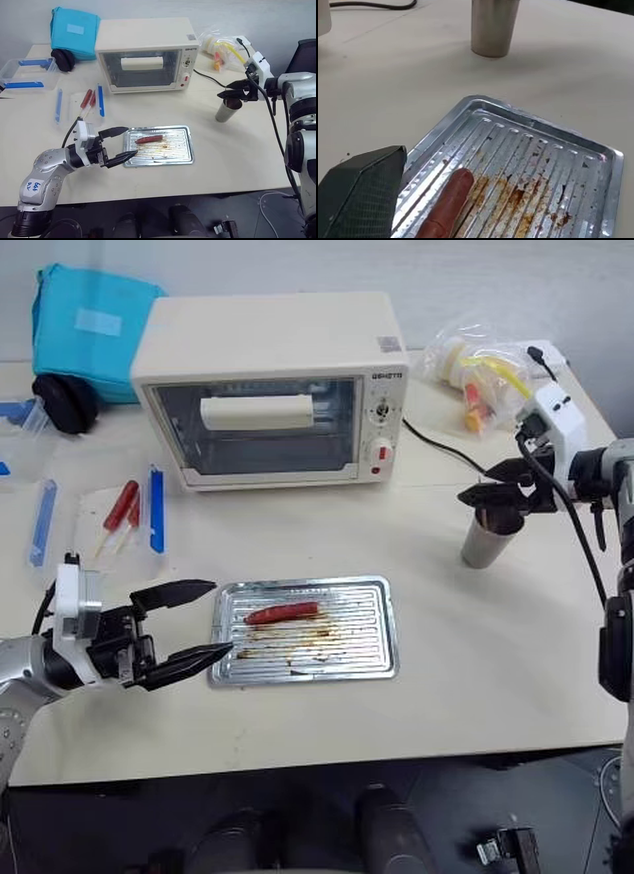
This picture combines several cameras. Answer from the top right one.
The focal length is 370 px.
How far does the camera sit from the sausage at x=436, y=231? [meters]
0.205

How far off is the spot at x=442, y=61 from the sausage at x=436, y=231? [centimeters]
26.6

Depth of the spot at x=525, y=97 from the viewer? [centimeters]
37.7

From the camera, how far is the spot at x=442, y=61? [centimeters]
43.6

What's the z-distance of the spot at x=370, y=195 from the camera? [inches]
3.1

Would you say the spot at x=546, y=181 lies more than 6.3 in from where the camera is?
yes

